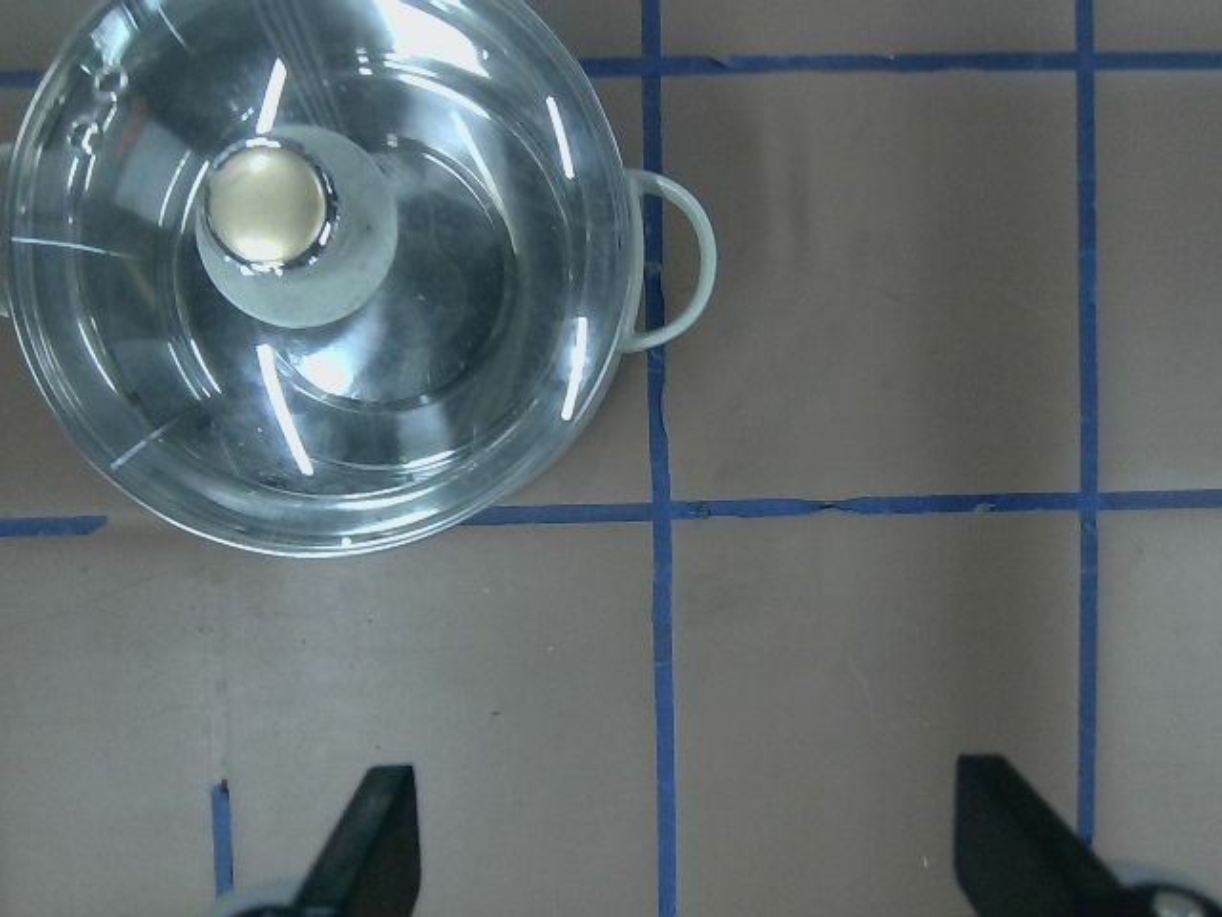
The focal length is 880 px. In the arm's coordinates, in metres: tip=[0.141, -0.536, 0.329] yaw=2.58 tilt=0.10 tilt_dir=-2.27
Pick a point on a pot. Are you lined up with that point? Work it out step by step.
Pot: pixel (325, 258)
Where the gripper would land: (632, 566)
Offset right in the image: about -0.104 m
Offset up in the image: about 0.126 m
Image right, in the arm's axes = (cos(yaw), sin(yaw)) = (cos(2.58), sin(2.58)) = (-0.846, 0.533)
Image up, in the arm's axes = (-sin(yaw), cos(yaw)) = (-0.533, -0.846)
Move = offset right * image right + offset up * image up = -0.104 * (-0.846, 0.533) + 0.126 * (-0.533, -0.846) = (0.021, -0.162) m
New position = tip + move = (0.141, -0.536) + (0.021, -0.162) = (0.162, -0.698) m
Length of the move = sqrt(0.021^2 + (-0.162)^2) = 0.163 m
Lined up (within 0.02 m)? 0.163 >= 0.02, so no
